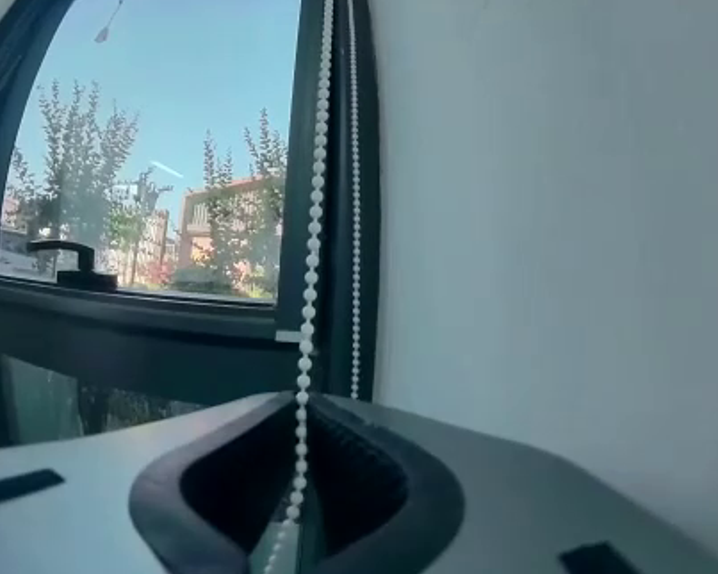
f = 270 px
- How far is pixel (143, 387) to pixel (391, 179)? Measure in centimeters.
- around 30.6 cm
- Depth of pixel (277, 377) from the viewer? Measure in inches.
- around 9.5 in
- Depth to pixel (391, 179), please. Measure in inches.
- around 7.9 in
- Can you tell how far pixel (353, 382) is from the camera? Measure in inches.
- around 8.1 in
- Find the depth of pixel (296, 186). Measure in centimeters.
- around 23.4 cm
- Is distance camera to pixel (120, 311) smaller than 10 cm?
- no
